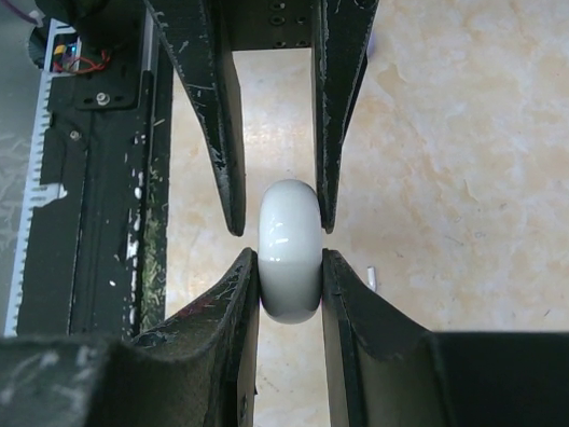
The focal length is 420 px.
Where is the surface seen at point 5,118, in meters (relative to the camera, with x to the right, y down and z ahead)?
(-0.315, -0.108, 0.488)

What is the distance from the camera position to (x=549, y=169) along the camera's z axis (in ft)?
1.336

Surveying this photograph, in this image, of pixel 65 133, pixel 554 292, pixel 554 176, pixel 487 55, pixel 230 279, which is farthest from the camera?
pixel 65 133

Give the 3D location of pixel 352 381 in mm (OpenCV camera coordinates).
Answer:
(12, 30, 76)

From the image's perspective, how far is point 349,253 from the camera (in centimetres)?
41.1

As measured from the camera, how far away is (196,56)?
121 mm

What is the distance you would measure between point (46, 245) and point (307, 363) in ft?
0.949

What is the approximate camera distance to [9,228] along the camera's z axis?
17.85 inches

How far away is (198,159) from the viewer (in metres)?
0.454

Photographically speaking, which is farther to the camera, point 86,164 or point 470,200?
point 86,164

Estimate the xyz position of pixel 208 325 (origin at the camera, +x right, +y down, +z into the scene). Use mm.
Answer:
(-15, 22, 84)

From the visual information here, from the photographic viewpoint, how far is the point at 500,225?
1.311 ft

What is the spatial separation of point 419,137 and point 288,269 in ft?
1.145

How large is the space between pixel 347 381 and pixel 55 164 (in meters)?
0.470

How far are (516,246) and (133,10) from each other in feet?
1.635

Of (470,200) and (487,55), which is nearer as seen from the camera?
(470,200)

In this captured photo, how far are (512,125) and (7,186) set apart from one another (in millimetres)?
541

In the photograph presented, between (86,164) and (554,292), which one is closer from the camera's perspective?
(554,292)

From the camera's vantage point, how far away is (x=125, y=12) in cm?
48.5

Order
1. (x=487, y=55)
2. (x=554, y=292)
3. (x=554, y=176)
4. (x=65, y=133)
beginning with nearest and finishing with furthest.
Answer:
(x=554, y=292)
(x=554, y=176)
(x=487, y=55)
(x=65, y=133)

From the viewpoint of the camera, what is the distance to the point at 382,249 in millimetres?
408

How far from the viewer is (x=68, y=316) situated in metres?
0.422

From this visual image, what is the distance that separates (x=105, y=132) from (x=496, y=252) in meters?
0.427
